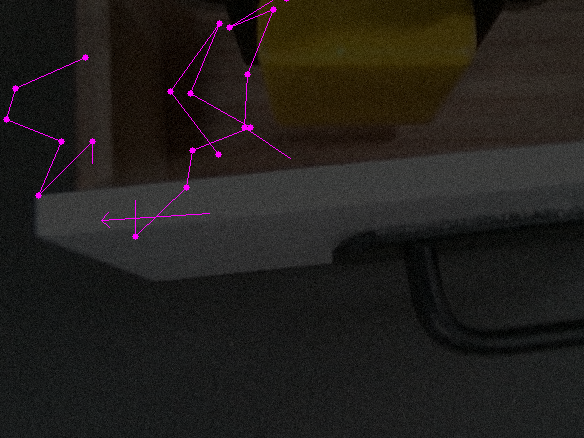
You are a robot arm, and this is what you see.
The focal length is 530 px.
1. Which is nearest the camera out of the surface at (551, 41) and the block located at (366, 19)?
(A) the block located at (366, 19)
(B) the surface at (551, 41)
A
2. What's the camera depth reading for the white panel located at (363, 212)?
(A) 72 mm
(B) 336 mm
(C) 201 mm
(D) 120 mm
D
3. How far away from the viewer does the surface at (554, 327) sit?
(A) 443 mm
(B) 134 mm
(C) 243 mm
B
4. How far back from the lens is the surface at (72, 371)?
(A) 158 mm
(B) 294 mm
B
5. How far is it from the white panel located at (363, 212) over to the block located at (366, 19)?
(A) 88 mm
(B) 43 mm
B
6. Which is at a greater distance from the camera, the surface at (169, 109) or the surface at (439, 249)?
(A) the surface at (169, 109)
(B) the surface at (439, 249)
A
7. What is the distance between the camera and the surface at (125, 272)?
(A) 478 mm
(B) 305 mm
B
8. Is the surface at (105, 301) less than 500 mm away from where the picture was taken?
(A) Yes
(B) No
A
